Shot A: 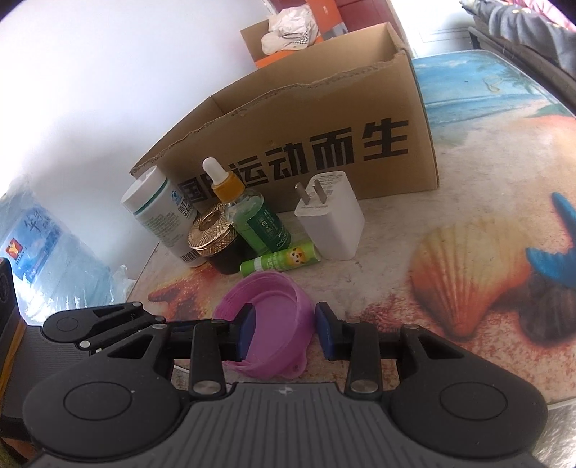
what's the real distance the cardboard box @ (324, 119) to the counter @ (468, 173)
12 cm
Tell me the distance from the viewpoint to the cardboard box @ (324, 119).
16 cm
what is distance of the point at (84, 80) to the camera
57 cm
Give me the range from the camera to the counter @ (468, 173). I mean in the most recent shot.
17 cm
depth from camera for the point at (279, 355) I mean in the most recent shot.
12 cm
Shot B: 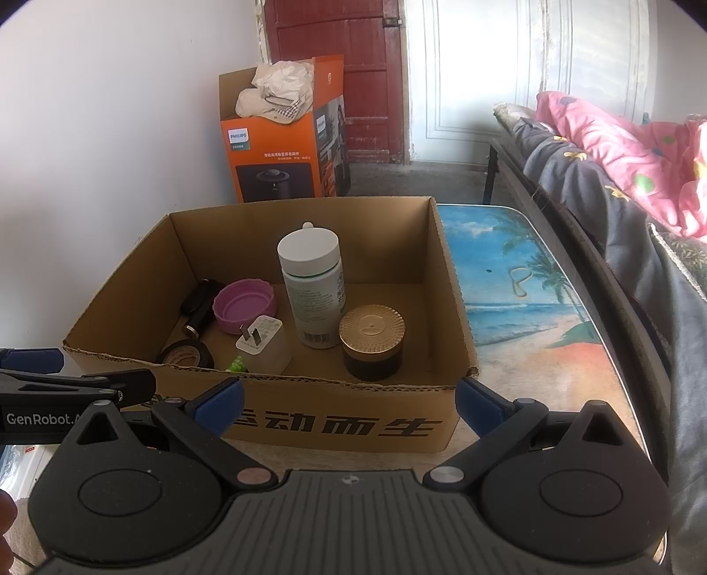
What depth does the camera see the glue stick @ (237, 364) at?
28 cm
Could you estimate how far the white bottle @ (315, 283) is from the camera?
26 cm
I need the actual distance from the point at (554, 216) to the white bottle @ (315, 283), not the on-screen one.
56 cm
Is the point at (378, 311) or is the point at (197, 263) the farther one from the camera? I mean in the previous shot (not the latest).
the point at (197, 263)
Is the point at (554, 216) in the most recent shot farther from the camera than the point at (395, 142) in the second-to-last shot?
yes
